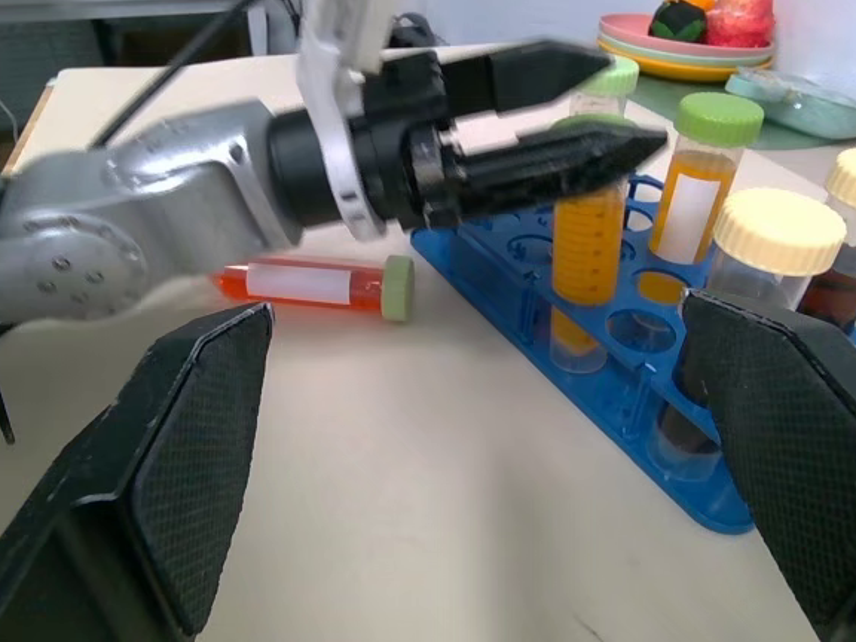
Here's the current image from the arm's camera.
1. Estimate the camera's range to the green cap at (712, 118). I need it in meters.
Its depth is about 0.25m.
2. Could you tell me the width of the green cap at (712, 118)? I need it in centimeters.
Approximately 4cm.
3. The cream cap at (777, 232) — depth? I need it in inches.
7in, roughly.
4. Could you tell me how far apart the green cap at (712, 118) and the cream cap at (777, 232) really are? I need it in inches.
Just about 4in.
